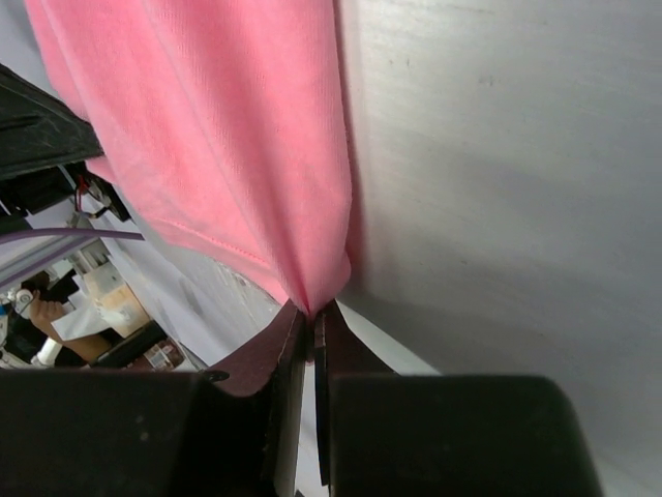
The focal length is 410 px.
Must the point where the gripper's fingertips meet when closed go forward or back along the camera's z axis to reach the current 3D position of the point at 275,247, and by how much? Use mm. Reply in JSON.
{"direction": "back", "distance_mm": 29}

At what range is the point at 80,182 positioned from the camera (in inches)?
16.05

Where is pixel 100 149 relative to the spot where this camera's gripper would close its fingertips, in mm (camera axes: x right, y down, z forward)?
(-128, -78, 84)

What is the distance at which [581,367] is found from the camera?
3.34 inches

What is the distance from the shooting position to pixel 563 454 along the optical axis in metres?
0.031

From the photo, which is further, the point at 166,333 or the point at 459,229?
the point at 166,333

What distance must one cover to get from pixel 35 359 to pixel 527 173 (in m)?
1.599

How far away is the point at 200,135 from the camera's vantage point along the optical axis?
0.462 feet

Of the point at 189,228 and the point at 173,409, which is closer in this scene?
the point at 173,409

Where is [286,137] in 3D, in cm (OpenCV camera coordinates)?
(-1.2, -3.0, 10.3)

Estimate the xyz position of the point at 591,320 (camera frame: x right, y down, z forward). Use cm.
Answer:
(5.0, 1.3, 7.7)

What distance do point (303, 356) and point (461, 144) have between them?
0.182ft

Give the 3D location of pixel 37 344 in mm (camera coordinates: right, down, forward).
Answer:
(-936, 285, 1277)

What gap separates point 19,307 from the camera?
3.806 feet

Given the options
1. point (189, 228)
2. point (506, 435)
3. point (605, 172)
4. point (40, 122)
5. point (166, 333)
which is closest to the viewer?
point (506, 435)

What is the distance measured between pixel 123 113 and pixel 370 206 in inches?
5.02

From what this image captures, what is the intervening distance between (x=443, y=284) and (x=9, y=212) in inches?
16.83

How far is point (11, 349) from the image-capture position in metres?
1.210

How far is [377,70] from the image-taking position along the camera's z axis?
7.9cm

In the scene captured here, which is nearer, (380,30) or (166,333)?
(380,30)

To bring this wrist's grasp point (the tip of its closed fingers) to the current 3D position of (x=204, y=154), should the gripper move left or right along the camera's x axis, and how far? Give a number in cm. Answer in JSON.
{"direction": "left", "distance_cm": 4.0}

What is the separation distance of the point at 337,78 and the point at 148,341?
2.884 feet

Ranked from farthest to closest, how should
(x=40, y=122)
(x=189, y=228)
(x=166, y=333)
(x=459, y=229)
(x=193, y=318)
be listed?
(x=166, y=333) > (x=193, y=318) > (x=40, y=122) > (x=189, y=228) > (x=459, y=229)

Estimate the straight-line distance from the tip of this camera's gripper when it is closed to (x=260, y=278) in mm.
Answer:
30

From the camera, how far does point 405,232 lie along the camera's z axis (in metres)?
0.102

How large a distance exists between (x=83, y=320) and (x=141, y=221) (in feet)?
2.133

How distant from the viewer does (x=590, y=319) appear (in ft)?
0.252
